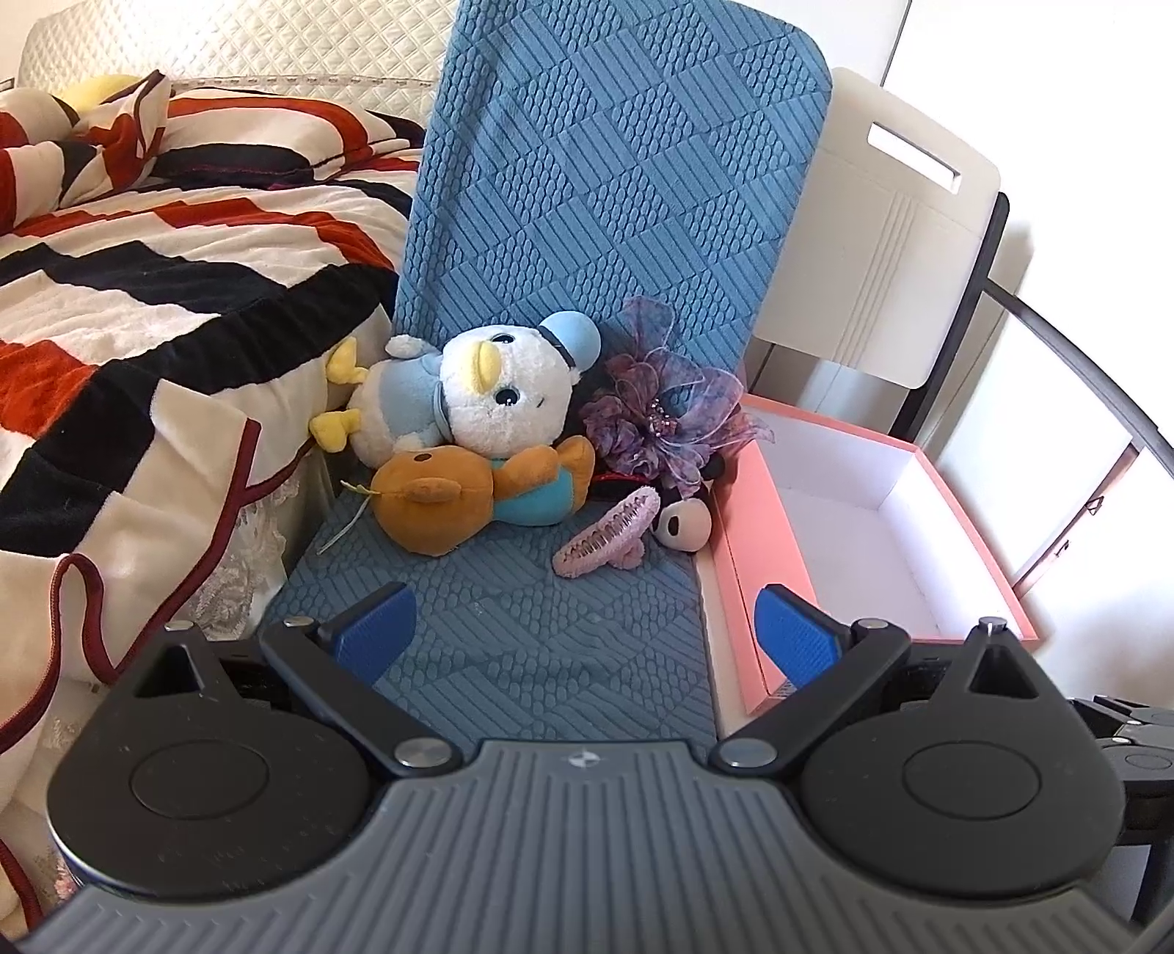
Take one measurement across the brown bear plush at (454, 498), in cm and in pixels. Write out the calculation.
True span ≈ 21.0 cm
Edges: (373, 512), (591, 475)
Span in the image = √((591 − 373)² + (512 − 475)²) = 221 px
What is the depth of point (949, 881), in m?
0.036
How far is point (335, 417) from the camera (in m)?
0.487
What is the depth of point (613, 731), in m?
0.346
